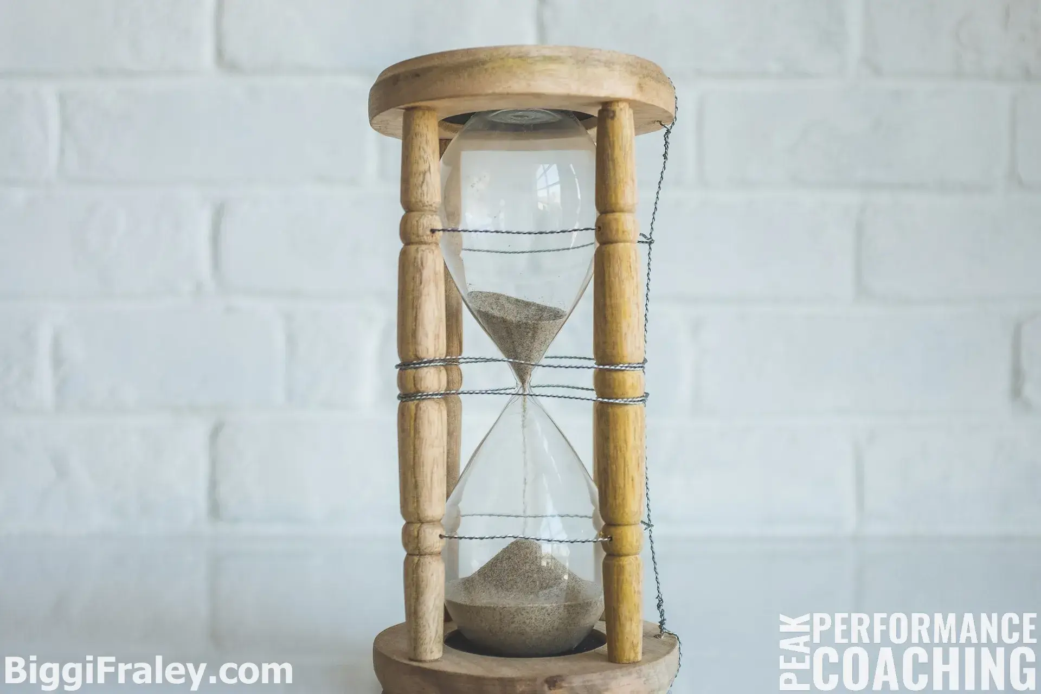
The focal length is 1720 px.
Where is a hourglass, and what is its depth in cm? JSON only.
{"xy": [524, 445], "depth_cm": 76.0}
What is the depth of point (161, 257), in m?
1.103
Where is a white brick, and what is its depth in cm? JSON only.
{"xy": [853, 362], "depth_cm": 110.2}
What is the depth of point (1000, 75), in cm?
109.9
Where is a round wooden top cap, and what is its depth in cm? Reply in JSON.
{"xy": [520, 85], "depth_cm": 70.8}
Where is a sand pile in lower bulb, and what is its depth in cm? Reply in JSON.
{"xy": [524, 603], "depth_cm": 75.1}
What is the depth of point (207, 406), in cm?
111.0
